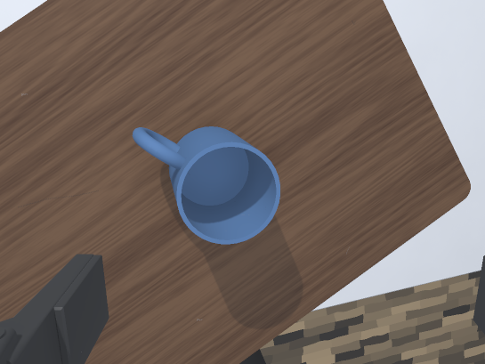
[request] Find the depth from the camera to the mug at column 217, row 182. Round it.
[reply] approximately 38 cm
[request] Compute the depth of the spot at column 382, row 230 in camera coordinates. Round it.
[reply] approximately 43 cm
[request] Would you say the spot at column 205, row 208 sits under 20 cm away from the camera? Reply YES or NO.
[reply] NO
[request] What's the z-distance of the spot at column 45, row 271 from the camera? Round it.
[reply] approximately 37 cm
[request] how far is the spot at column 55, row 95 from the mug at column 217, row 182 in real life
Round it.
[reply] approximately 14 cm
